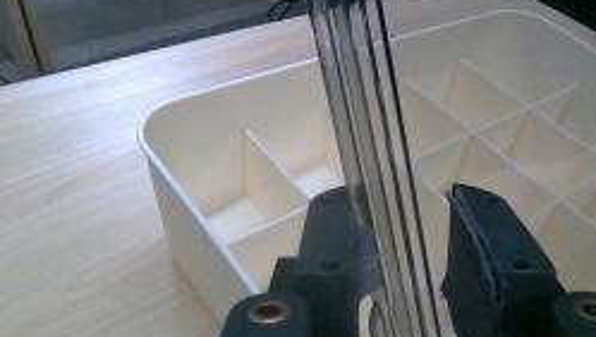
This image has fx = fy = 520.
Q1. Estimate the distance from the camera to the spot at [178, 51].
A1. 420 mm

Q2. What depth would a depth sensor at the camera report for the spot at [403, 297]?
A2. 87 mm

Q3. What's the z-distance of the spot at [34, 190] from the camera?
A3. 300 mm

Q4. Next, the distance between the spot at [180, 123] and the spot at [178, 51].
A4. 185 mm

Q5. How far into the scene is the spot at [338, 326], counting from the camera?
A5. 74 mm

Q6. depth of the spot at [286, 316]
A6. 68 mm

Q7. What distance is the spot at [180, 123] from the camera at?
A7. 252 mm

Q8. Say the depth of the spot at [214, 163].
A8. 277 mm

